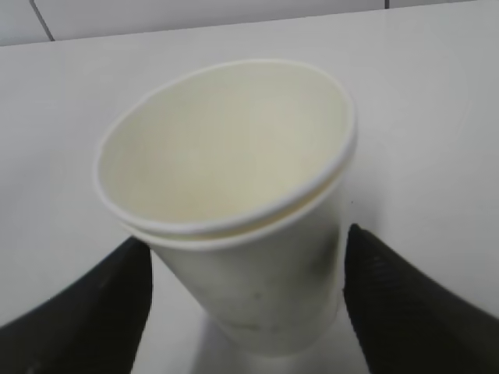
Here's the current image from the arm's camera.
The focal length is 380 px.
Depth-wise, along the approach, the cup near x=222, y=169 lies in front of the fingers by 3.4 centimeters.
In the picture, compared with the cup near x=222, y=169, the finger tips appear lower.
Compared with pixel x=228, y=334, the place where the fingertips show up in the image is higher.
